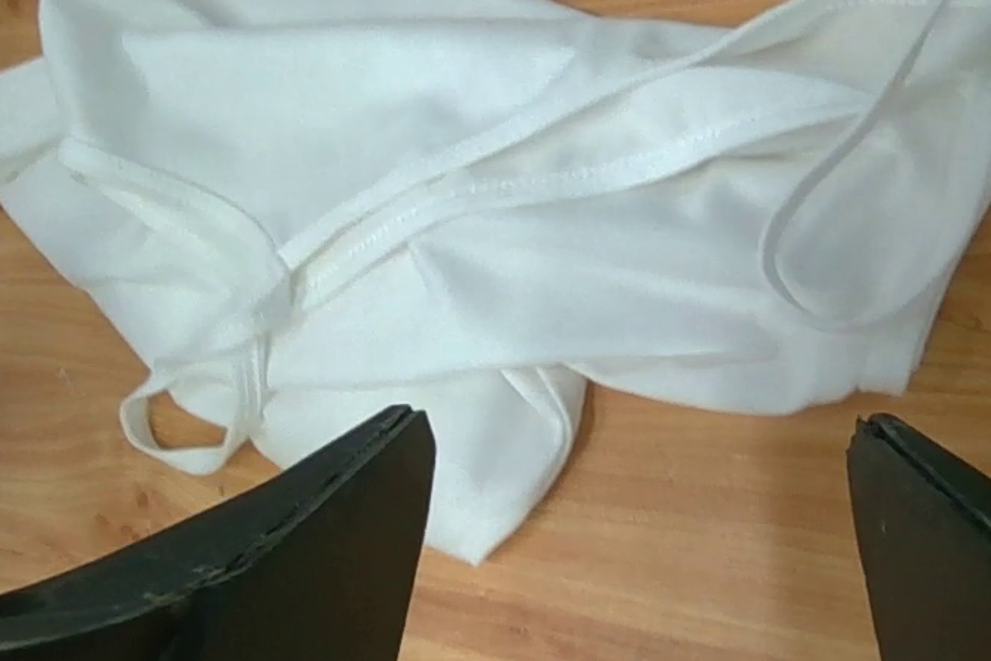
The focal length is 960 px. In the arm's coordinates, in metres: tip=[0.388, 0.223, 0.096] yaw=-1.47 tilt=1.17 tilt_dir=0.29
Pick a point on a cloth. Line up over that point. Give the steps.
Cloth: at (401, 186)
Spot straight below the gripper: (781, 476)
Offset right in the image ≈ -0.084 m
Offset up in the image ≈ 0.073 m
Image right, in the arm's axes = (cos(yaw), sin(yaw)) = (cos(-1.47), sin(-1.47)) = (0.101, -0.995)
Image up, in the arm's axes = (-sin(yaw), cos(yaw)) = (0.995, 0.101)
Move = offset right × image right + offset up × image up = -0.084 × (0.101, -0.995) + 0.073 × (0.995, 0.101) = (0.064, 0.091) m
Target = tip + move = (0.388, 0.223) + (0.064, 0.091) = (0.452, 0.314) m
Distance to move = √(0.064² + 0.091²) = 0.111 m
Already lined up (within 0.02 m)? 0.111 ≥ 0.02, so no
